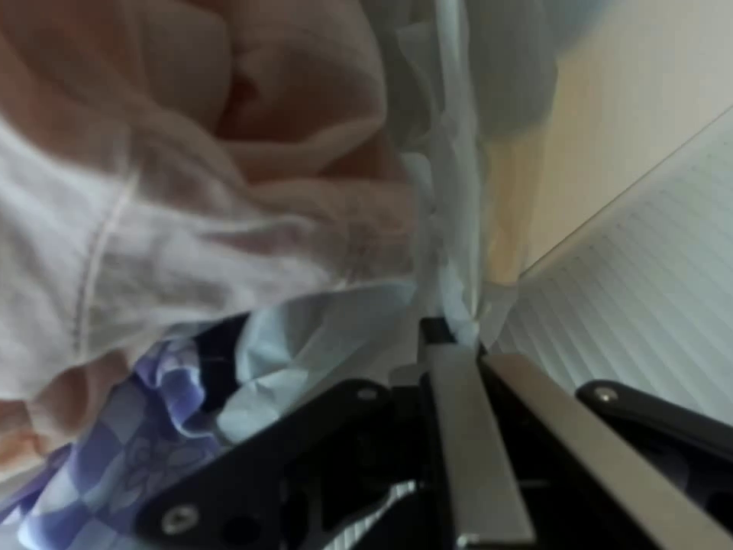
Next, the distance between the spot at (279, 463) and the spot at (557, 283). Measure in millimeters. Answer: 148 millimetres
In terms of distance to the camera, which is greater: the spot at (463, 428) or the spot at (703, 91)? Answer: the spot at (703, 91)
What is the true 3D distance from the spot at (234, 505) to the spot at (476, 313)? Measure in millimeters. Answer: 87 millimetres
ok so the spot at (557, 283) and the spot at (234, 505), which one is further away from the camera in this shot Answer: the spot at (557, 283)
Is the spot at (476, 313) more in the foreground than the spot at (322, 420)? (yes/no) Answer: no
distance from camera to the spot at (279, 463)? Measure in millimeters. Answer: 94 millimetres
